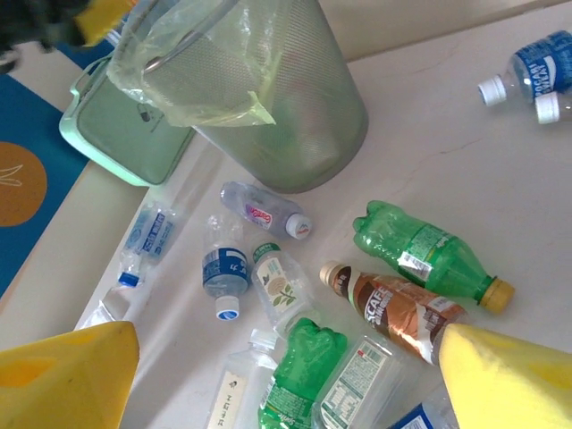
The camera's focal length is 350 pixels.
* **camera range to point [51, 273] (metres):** 0.73
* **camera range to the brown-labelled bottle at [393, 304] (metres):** 0.32
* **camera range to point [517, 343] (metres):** 0.08
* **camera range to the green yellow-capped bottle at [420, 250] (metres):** 0.33
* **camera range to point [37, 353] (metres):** 0.07
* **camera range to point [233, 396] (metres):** 0.37
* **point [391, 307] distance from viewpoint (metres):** 0.32
